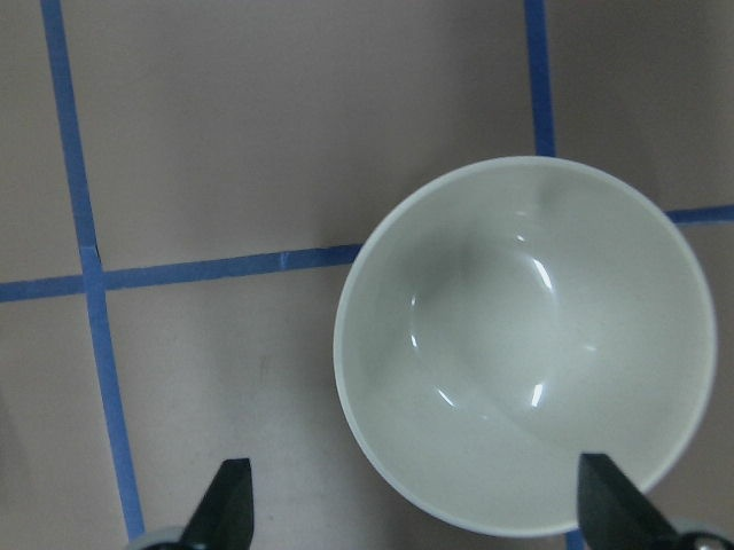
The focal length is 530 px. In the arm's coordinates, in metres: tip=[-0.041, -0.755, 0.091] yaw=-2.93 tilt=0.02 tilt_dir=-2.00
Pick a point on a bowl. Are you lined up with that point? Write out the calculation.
Bowl: at (525, 325)
Where the gripper would land: (396, 386)
Offset right in the picture ≈ 0.063 m
Offset up in the picture ≈ 0.024 m
Picture right, in the arm's axes = (cos(yaw), sin(yaw)) = (cos(-2.93), sin(-2.93)) = (-0.978, -0.210)
Picture up, in the arm's axes = (-sin(yaw), cos(yaw)) = (0.210, -0.978)
Move = offset right * picture right + offset up * picture up = 0.063 * (-0.978, -0.210) + 0.024 * (0.210, -0.978) = (-0.057, -0.037) m
Goal = tip + move = (-0.041, -0.755) + (-0.057, -0.037) = (-0.098, -0.792) m
Length of the move = sqrt((-0.057)^2 + (-0.037)^2) = 0.068 m
Lined up (within 0.02 m)? 0.068 >= 0.02, so no
